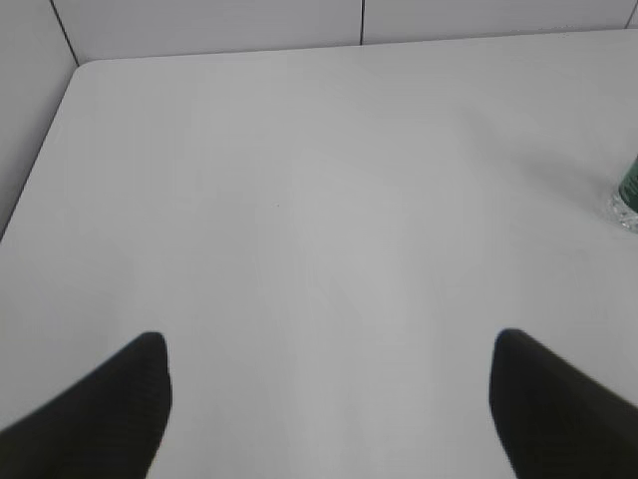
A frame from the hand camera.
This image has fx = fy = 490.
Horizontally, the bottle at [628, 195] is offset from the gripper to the right.
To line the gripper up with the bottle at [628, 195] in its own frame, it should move 27.6 cm right and 6.2 cm down.
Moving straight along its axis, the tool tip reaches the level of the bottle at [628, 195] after 33.1 cm.
